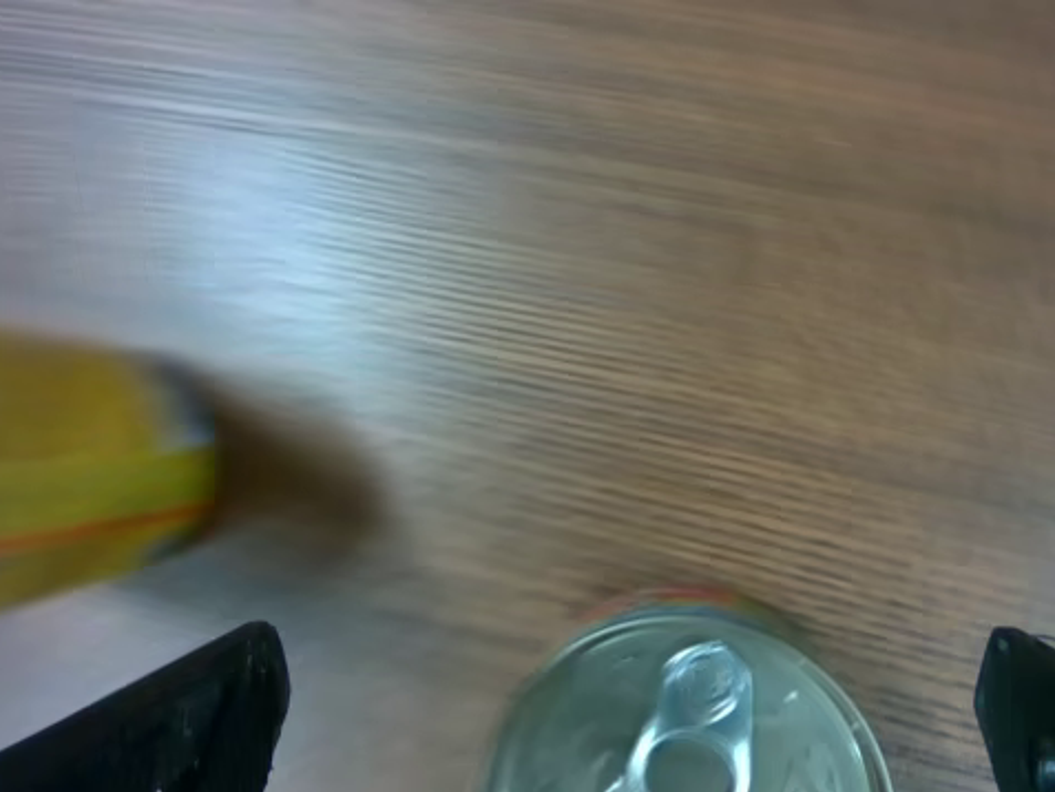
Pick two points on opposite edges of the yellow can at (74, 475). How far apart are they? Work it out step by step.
True span ≈ 5.0 cm
Edge pixels: (74, 346), (74, 585)
Apparent span = 585 - 346 = 239 px
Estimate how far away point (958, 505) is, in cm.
16.0
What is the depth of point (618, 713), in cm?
13.0
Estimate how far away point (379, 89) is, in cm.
17.4
